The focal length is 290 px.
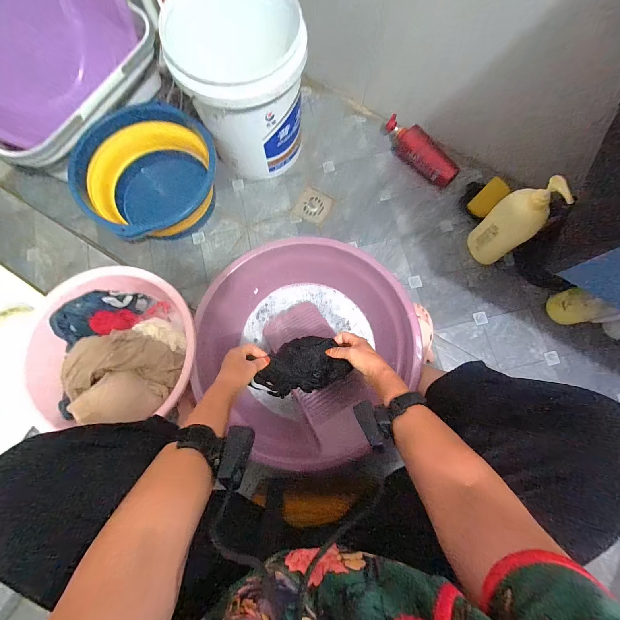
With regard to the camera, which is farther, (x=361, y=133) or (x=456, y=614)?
(x=361, y=133)

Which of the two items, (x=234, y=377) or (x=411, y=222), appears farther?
(x=411, y=222)

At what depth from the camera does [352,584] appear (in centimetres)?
24.3

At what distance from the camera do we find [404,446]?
38.0cm

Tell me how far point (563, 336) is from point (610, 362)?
0.122 m

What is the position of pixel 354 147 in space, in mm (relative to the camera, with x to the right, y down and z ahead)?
(147, -528, 941)

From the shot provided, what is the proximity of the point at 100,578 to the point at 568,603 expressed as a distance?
331 mm

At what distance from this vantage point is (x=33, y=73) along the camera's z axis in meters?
0.865

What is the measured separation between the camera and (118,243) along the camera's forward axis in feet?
2.906

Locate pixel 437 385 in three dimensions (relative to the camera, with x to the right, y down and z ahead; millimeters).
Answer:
(233, 137, 523)

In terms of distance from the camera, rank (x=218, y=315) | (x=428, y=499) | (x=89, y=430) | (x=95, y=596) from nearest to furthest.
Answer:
(x=95, y=596)
(x=428, y=499)
(x=89, y=430)
(x=218, y=315)

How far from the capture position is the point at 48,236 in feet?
2.627

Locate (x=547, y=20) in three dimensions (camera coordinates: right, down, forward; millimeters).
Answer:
(532, -648, 642)

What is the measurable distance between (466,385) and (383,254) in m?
0.467

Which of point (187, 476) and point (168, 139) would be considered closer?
point (187, 476)

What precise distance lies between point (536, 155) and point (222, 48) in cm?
81.5

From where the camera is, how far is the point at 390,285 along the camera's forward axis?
0.654m

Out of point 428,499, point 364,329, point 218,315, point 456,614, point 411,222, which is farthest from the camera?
point 411,222

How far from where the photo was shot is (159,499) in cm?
29.5

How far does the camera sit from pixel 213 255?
0.853 metres

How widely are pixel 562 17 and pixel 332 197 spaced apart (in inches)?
24.53

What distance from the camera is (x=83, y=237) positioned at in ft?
2.703

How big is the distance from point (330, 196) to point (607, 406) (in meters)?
0.796
